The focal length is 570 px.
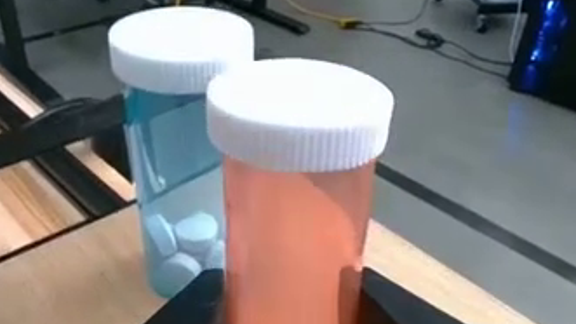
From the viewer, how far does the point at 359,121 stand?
0.074 m

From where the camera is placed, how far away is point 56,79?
7.721 feet

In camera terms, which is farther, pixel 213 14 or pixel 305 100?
pixel 213 14

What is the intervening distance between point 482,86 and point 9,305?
2.598 m

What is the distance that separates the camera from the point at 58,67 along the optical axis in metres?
2.453

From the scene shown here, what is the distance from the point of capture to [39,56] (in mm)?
2549

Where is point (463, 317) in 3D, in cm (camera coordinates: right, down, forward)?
(4.0, 3.6, 13.2)

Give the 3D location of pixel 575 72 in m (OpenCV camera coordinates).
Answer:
(1.132, -0.352, 2.358)

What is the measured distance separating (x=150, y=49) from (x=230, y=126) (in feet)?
0.112

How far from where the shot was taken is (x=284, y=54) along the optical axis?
8.847ft

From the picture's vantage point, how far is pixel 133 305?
0.127 meters

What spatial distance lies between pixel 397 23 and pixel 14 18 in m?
1.904

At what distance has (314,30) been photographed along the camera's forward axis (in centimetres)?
296.9

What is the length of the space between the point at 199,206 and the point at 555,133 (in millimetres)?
2351

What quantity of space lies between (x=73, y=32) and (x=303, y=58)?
117.1 centimetres

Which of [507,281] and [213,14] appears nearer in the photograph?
[213,14]

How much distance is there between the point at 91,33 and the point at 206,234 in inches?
115.21

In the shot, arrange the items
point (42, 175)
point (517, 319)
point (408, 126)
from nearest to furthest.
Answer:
point (517, 319)
point (42, 175)
point (408, 126)

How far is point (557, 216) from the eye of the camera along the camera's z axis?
1786 mm

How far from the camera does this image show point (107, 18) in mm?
2963

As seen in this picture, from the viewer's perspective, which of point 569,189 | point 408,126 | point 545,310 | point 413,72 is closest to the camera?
point 545,310

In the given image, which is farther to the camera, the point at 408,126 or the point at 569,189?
the point at 408,126

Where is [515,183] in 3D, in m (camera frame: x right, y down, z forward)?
(0.743, 0.074, 1.920)
